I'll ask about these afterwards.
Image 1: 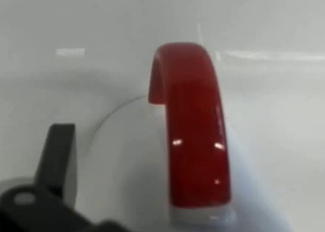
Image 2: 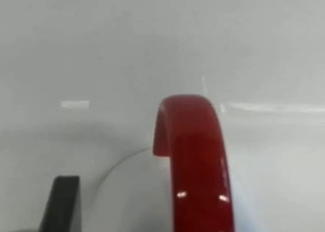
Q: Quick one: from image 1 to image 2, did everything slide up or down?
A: Down.
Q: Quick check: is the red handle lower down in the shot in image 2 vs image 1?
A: Yes.
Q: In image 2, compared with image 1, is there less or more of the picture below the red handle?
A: Less.
